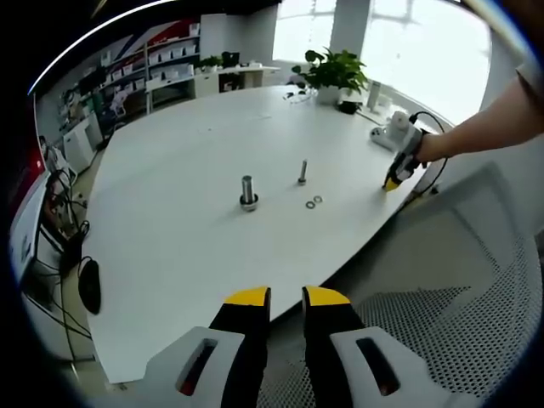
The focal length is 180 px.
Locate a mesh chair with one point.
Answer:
(450, 331)

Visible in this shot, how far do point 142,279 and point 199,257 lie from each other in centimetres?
12.0

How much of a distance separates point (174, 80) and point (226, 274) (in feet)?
10.506

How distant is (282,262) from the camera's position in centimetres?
27.6

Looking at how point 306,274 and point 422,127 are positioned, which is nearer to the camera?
point 306,274

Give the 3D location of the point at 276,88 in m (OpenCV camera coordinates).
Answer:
(-0.045, -0.861, 1.108)

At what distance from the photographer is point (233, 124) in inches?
23.81

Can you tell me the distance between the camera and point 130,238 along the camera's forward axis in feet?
0.870

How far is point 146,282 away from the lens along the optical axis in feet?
0.716

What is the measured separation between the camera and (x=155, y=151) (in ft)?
1.552

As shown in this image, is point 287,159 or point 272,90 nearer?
point 287,159

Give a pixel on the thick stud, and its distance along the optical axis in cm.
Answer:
(247, 193), 31.3 cm

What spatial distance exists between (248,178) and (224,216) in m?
0.088

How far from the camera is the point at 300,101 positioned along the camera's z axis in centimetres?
88.7

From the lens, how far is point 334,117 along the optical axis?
29.44 inches

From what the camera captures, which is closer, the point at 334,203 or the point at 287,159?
the point at 334,203

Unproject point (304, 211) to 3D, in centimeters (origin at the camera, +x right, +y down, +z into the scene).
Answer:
(4.3, 0.8, 34.9)

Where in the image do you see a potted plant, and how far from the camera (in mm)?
[333,72], 718 mm

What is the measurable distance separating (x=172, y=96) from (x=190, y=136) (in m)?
4.899

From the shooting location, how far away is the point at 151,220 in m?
0.301
